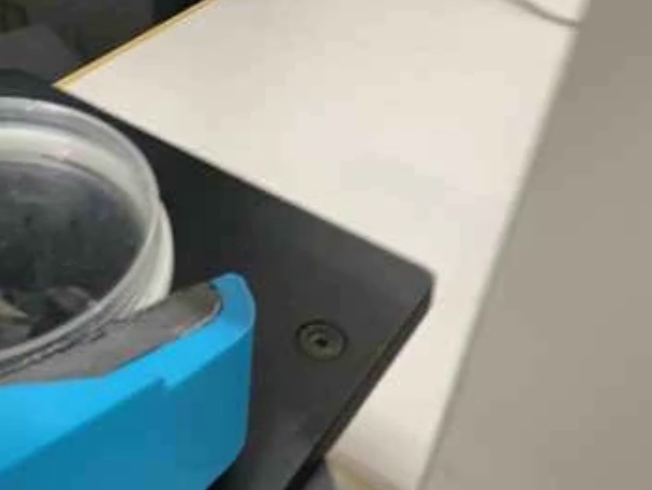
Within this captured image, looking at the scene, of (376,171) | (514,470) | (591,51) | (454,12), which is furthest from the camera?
(454,12)

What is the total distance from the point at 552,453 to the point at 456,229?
0.473 m

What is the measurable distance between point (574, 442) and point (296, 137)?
1.757 feet

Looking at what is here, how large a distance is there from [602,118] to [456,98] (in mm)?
615

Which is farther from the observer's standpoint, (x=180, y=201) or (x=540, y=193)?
(x=180, y=201)

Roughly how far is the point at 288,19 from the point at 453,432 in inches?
26.61

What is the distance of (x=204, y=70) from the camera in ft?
2.149

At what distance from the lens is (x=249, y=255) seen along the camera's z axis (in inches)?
8.91

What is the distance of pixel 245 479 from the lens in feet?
0.587

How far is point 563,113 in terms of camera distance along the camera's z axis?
0.058 meters

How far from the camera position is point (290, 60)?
0.675 metres

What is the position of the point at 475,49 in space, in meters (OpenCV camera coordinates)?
(0.125, -0.164, 0.714)

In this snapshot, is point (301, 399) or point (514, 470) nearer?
point (514, 470)

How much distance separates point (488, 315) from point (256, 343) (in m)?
0.137

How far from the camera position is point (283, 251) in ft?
0.751

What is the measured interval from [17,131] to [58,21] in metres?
0.702

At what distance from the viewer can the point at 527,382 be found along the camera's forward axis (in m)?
0.074

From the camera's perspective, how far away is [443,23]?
29.31 inches

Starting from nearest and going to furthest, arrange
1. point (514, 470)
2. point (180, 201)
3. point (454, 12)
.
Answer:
point (514, 470) < point (180, 201) < point (454, 12)

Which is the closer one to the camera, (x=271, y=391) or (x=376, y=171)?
(x=271, y=391)

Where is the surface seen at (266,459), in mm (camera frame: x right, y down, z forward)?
(-13, 46, 183)

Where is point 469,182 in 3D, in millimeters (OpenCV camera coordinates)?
(97, -43, 583)

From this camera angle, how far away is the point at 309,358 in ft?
0.669
